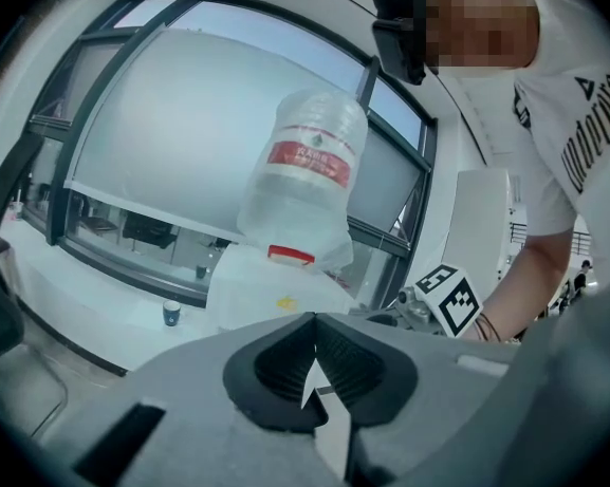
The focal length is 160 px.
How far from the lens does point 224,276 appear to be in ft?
0.834

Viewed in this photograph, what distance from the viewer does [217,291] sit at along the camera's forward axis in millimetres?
250

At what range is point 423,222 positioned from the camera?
3.962 feet

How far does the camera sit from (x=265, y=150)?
0.352 metres

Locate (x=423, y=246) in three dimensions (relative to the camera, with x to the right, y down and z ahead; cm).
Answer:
(100.8, 3.7, 116.5)

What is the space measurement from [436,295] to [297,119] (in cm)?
41.7

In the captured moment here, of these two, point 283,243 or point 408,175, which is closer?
point 283,243

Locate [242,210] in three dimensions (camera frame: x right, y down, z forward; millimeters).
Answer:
(-155, -80, 379)

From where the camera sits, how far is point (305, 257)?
360 mm

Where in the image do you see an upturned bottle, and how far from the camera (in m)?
(302,174), 0.312 m

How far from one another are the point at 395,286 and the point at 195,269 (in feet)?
5.251

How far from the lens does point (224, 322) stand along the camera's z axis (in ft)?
0.855

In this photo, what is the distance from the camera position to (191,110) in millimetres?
614

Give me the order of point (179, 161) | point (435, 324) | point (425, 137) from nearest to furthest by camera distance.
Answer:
point (435, 324), point (179, 161), point (425, 137)

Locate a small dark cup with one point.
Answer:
(170, 314)

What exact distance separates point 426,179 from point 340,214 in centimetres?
142.7

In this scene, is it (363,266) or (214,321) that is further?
(363,266)

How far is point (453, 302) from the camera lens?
0.422ft

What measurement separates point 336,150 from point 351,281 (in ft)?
4.132
